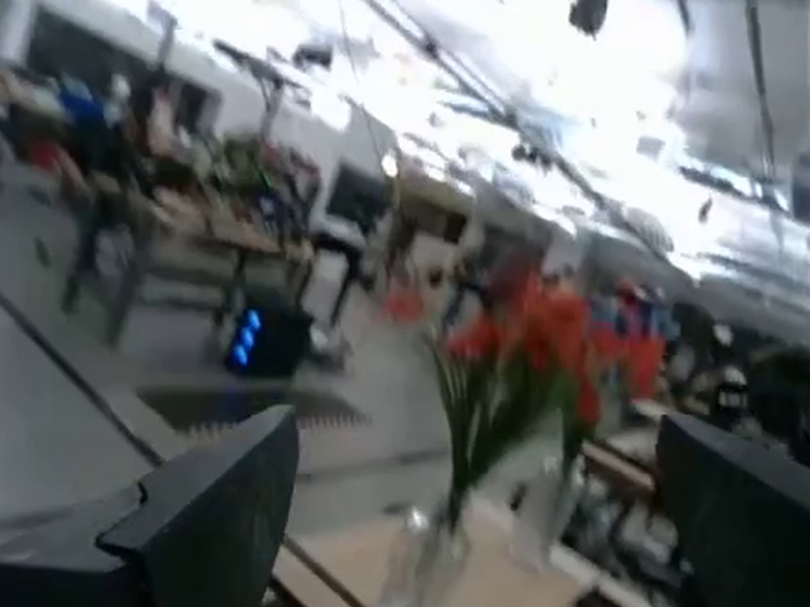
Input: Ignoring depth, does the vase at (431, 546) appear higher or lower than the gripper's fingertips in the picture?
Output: lower
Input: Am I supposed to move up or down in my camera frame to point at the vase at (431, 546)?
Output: down
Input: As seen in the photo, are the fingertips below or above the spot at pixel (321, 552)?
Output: above
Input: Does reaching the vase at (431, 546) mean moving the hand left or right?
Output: left
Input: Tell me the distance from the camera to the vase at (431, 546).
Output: approximately 47.7 cm
